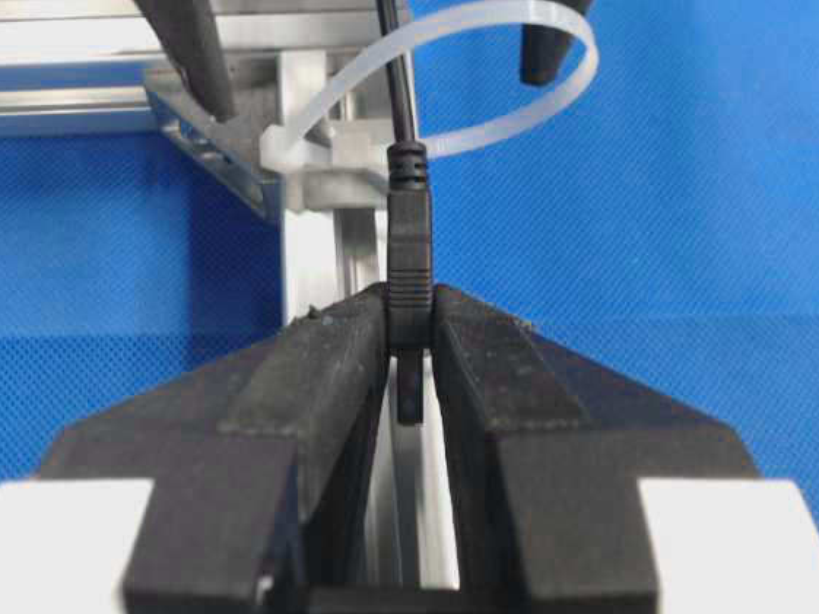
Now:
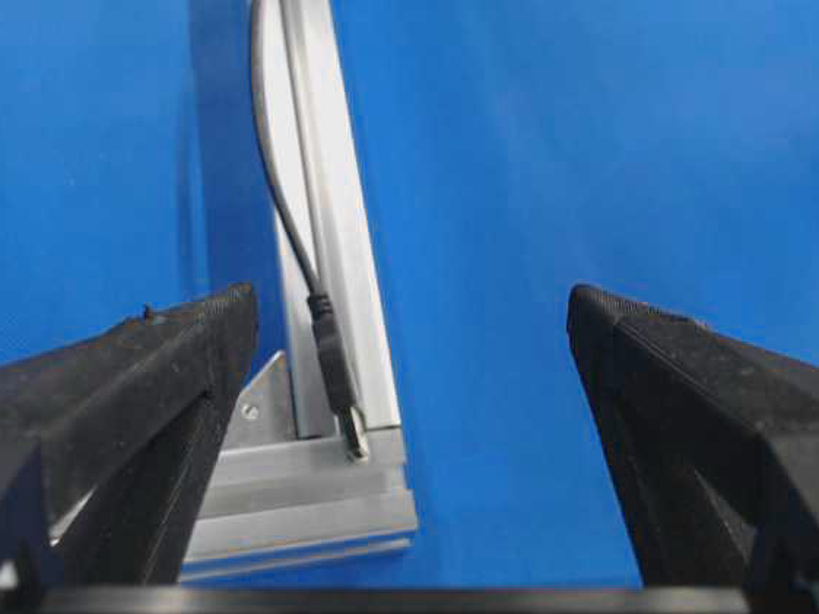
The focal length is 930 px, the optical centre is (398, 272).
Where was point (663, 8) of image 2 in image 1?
out of view
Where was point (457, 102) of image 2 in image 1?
out of view
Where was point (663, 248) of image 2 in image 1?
out of view
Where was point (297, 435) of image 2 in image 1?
out of view
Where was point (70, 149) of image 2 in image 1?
out of view
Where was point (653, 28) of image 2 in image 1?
out of view
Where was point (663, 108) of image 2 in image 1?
out of view
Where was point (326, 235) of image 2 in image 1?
out of view
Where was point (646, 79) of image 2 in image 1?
out of view
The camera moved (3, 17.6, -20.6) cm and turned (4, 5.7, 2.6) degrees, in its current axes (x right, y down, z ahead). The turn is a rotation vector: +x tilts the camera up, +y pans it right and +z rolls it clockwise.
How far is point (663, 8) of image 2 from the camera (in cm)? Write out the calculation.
Match in image 1: out of view, so can't triangulate
Estimated depth ≈ 41.7 cm
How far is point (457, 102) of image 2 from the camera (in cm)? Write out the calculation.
Match in image 1: out of view, so can't triangulate
Estimated depth ≈ 37.5 cm
